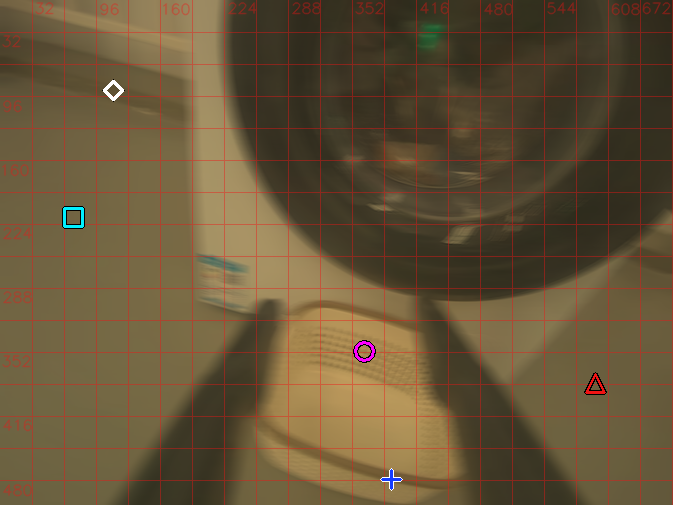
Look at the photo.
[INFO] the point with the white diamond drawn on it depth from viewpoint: 127.3 cm
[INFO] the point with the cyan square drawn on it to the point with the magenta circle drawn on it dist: 71.4 cm
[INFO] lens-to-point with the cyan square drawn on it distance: 78.9 cm
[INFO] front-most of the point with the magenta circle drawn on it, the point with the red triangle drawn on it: the point with the magenta circle drawn on it
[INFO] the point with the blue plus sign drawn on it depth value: 35.3 cm
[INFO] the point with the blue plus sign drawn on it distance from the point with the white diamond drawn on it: 150.2 cm
